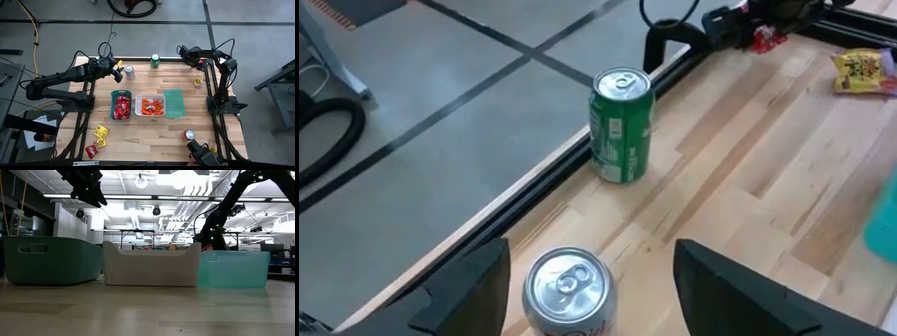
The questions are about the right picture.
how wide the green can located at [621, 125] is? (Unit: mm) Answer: 60
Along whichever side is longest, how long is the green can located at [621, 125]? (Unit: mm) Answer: 126
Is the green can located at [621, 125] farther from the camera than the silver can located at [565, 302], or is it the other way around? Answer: green can
